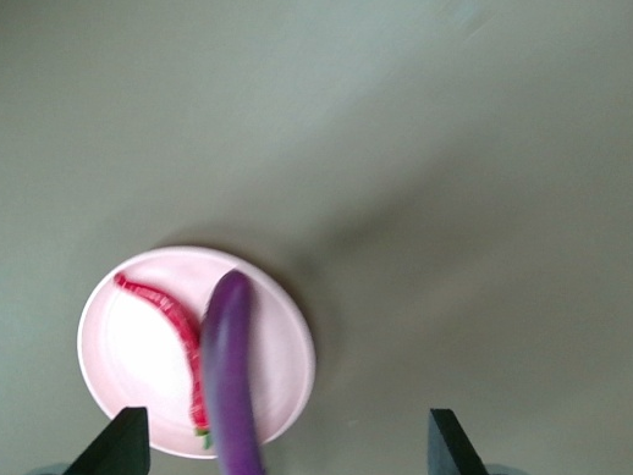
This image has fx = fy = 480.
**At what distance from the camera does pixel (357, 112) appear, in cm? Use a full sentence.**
The camera is separated from pixel (357, 112) by 35.4 centimeters.

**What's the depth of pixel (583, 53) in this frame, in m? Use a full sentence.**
Relative to the camera, pixel (583, 53) sits at a depth of 0.330 meters.

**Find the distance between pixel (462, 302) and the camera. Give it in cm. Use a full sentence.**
The range from the camera to pixel (462, 302) is 39.2 centimeters.

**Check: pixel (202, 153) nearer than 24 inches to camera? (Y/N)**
Y.

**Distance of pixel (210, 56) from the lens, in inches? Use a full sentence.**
Looking through the camera, pixel (210, 56) is about 13.8 inches away.

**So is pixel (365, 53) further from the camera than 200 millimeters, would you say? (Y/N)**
Y.

